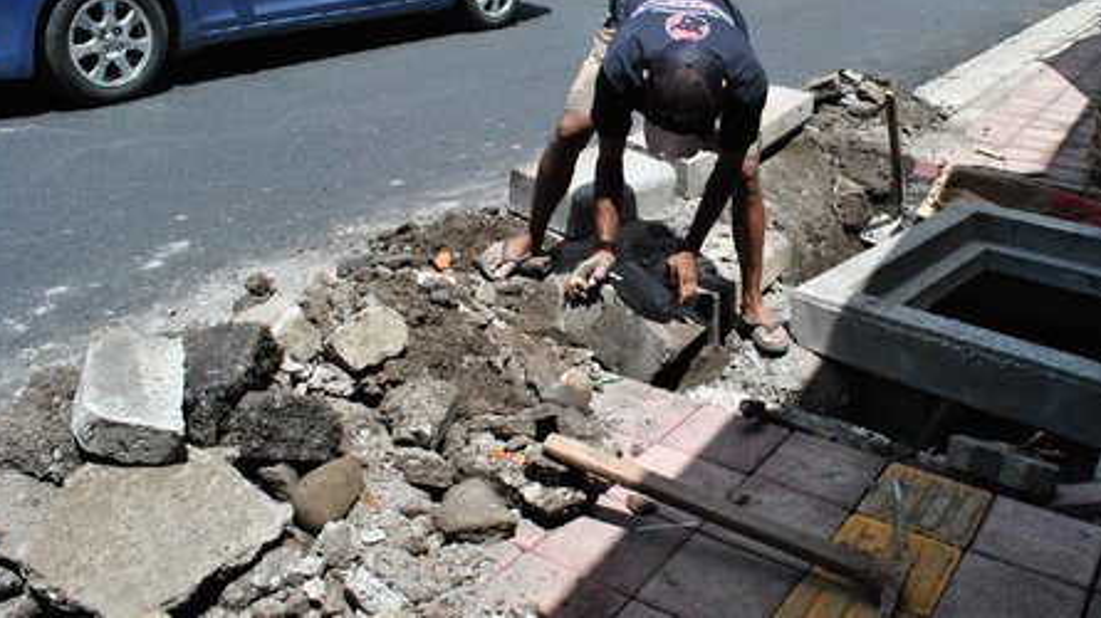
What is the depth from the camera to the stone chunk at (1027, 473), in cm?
333.4
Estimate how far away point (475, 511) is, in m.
3.000
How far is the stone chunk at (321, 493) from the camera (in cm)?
300.6
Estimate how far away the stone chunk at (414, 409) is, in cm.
332.6
